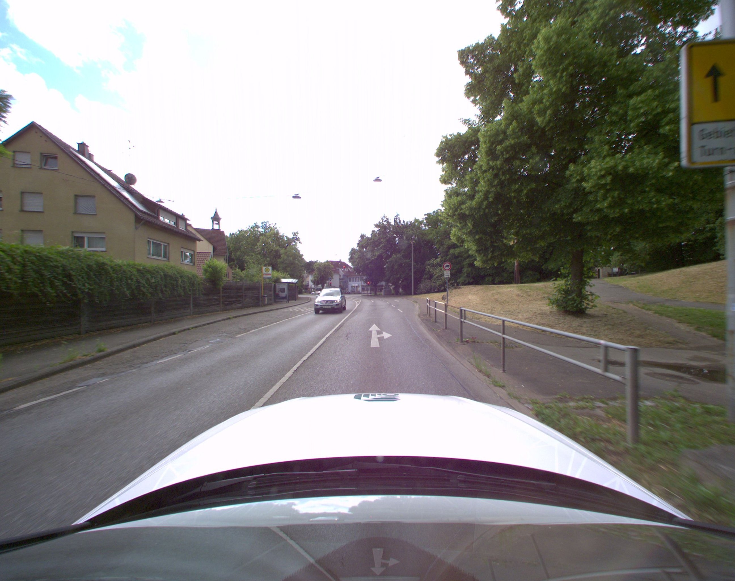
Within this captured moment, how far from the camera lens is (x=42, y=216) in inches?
733

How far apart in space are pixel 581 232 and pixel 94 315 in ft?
54.8

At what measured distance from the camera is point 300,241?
168 feet

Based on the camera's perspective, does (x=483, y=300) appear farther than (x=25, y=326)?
Yes

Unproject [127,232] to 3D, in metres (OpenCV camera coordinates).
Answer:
(-17.39, -3.96, 19.50)

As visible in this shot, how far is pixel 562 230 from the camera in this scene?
32.8 feet

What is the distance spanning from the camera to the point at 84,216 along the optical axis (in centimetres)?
1901

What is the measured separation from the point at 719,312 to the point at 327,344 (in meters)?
14.6

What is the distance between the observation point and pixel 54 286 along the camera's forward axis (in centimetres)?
744

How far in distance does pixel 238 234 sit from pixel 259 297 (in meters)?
58.5

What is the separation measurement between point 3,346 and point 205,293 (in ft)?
31.3

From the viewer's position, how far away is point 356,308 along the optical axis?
900 inches

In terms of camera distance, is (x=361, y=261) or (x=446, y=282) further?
(x=361, y=261)

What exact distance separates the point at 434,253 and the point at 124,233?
4762 centimetres

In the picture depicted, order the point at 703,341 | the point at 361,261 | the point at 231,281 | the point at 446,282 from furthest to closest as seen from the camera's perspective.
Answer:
the point at 361,261
the point at 446,282
the point at 231,281
the point at 703,341

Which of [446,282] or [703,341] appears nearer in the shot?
[703,341]

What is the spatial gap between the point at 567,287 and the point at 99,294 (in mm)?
16934

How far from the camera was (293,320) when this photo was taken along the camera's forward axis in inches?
559

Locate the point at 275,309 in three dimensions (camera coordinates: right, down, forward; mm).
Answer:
(-7675, 1619, 21775)

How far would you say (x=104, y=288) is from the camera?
8.86 metres

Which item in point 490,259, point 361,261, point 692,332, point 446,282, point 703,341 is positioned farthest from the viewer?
point 361,261

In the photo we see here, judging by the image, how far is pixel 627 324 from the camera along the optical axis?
29.4ft

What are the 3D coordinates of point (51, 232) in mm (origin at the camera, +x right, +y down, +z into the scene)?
(-21827, -3781, 18697)
